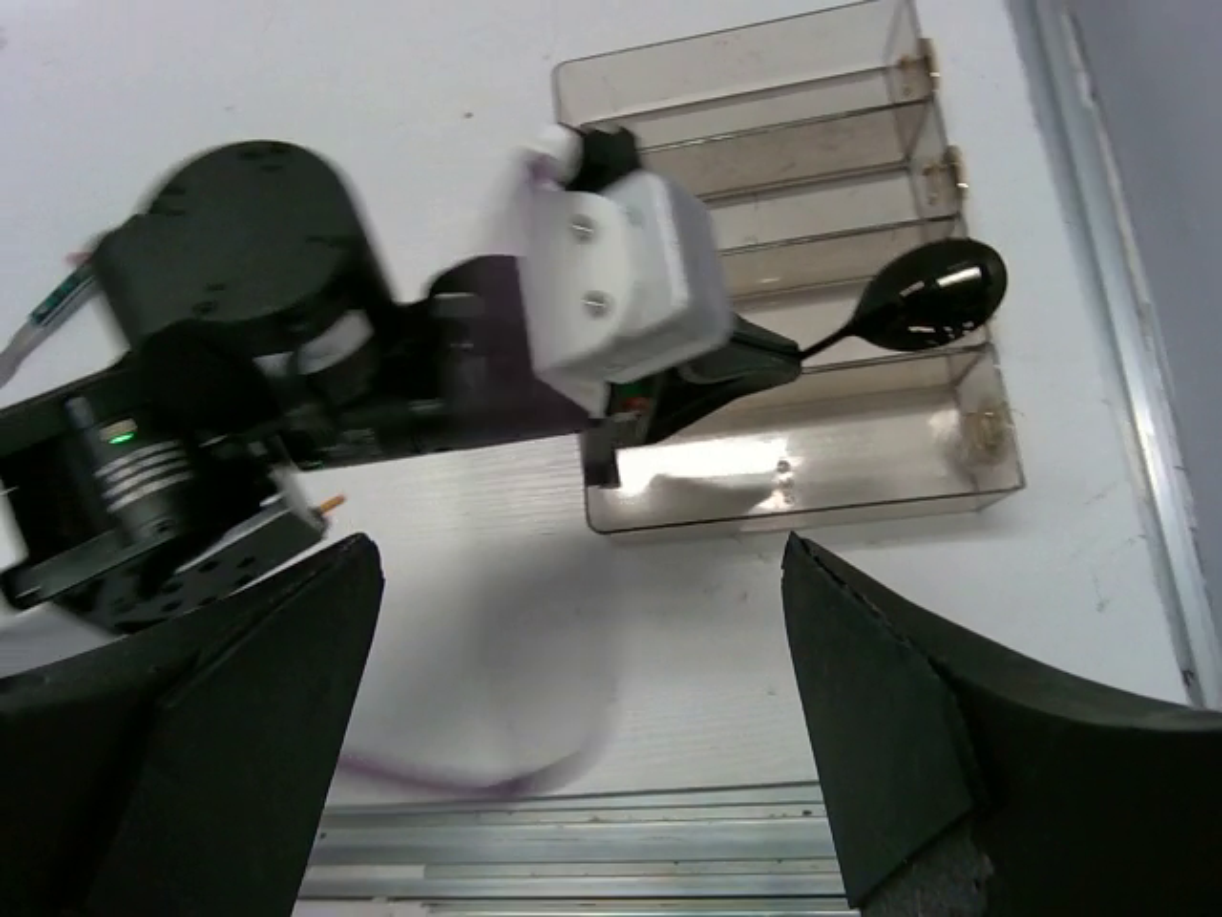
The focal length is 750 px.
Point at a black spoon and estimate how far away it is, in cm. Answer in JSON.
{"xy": [940, 291], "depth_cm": 26.7}
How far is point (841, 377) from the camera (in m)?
0.460
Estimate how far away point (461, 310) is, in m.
0.247
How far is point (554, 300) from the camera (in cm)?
18.8
